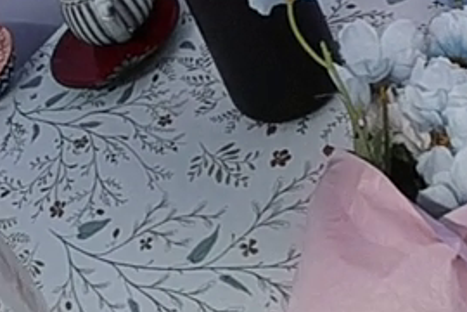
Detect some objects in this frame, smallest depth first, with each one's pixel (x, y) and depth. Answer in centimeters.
white artificial flower: [403, 132], 32.6 cm
blue artificial flower: [371, 56], 35.2 cm

